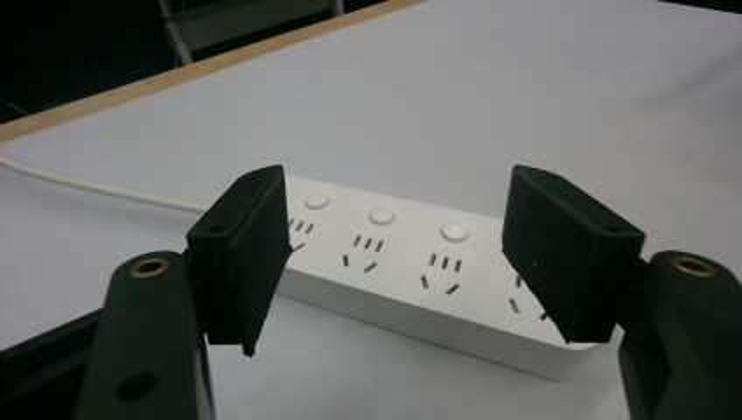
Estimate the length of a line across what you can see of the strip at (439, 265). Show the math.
True span ≈ 7.3 cm
Endpoints: (417, 336), (456, 211)
Span in the image = √((456 - 417)² + (336 - 211)²) = 131 px
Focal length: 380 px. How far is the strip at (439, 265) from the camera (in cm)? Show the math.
Distance = focal length × true span / span in the image = 380 × 7.3 / 131 = 21.2 cm
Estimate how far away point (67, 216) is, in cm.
28.3
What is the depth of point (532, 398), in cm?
17.1
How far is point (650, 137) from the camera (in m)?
0.304
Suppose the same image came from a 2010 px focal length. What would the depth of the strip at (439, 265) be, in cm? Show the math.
Distance = focal length × true span / span in the image = 2010 × 7.3 / 131 = 112.0 cm
